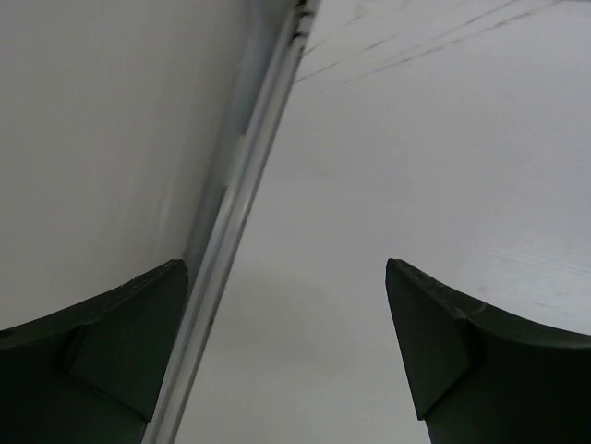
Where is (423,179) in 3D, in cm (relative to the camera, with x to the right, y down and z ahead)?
(12.6, -4.7, 36.2)

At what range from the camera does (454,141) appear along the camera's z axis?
36.0 centimetres

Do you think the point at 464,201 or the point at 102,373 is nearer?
the point at 102,373

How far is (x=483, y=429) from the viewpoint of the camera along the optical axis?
7.5 centimetres

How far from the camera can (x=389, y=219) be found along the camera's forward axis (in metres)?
0.36

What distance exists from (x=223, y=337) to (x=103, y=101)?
0.846 ft

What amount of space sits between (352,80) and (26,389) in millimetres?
404

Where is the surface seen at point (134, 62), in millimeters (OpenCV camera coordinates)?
(-153, -154, 335)

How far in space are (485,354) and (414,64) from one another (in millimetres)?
384

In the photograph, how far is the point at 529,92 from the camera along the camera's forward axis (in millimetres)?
348

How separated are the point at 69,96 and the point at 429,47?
1.144 ft

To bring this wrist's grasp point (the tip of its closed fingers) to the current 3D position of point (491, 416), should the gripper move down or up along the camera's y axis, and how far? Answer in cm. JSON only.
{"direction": "down", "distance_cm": 2.1}

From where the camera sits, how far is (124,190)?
0.36 metres

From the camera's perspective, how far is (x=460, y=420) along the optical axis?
81 mm

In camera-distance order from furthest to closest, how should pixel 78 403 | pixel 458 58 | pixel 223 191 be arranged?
pixel 223 191 → pixel 458 58 → pixel 78 403

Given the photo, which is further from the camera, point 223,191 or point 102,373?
point 223,191

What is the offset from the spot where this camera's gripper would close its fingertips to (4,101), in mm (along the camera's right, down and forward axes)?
(-192, -101, 91)

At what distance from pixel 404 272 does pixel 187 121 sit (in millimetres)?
377

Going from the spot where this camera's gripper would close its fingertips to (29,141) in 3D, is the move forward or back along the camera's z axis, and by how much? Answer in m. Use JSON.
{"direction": "forward", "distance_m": 0.112}

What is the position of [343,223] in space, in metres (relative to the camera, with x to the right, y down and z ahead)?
(0.047, -0.004, 0.377)

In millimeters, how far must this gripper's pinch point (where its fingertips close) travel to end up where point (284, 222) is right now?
246

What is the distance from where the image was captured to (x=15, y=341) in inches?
2.67

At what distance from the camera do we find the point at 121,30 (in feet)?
1.03

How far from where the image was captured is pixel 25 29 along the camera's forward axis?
0.24m

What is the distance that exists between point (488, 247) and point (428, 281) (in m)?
0.26

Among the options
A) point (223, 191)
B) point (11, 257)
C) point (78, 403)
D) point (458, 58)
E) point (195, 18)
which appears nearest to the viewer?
point (78, 403)

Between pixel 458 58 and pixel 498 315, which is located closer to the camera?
pixel 498 315
